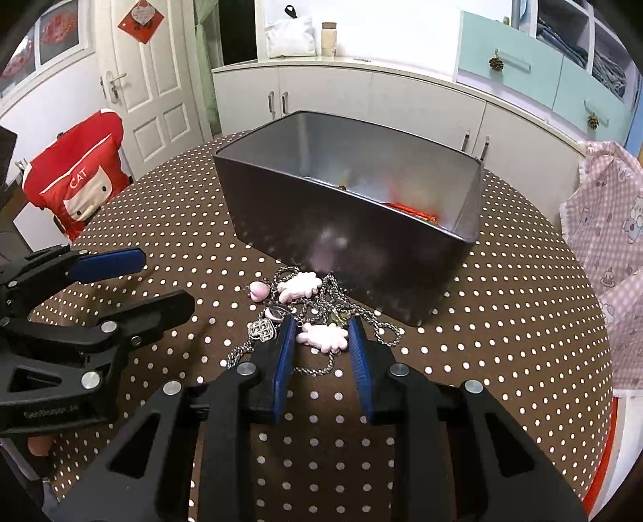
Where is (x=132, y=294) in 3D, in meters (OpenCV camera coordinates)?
(-0.132, 0.022, 0.137)

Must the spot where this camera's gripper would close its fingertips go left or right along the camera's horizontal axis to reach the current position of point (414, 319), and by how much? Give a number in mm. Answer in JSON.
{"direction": "right", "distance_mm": 48}

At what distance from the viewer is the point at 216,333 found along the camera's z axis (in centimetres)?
12.4

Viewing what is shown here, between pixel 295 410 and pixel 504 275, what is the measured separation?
165mm

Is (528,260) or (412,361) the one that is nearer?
(412,361)

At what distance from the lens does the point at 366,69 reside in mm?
609

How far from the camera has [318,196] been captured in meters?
0.101

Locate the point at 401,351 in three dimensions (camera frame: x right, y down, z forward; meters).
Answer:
(0.042, 0.046, 0.119)

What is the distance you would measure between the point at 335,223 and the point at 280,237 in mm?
42

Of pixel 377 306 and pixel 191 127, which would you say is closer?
pixel 377 306

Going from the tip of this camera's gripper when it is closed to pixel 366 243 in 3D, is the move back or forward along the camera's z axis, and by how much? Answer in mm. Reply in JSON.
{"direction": "back", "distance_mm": 24}

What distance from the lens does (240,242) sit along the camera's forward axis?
16.8cm

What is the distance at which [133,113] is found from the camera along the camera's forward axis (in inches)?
41.86

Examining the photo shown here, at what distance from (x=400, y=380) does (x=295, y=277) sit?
0.282 ft

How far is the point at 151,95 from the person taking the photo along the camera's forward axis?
1133 mm

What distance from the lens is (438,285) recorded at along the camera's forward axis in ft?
0.321

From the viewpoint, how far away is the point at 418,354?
11.7cm

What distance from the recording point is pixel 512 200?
0.211 metres

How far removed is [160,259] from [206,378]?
3.93 inches

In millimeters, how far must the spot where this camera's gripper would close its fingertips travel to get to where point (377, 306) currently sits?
33

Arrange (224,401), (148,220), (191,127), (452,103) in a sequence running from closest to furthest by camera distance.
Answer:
(224,401)
(148,220)
(452,103)
(191,127)

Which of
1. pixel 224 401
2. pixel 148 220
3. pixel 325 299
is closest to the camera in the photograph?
pixel 224 401

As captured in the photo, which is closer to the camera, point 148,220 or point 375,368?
point 375,368

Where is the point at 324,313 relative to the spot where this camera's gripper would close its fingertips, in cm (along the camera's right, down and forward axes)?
(0.1, -0.9, 0.2)

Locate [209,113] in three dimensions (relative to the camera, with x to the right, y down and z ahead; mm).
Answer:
(-988, -1328, 1772)

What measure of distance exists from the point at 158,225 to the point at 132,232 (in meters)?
0.030

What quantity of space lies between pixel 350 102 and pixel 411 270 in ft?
2.718
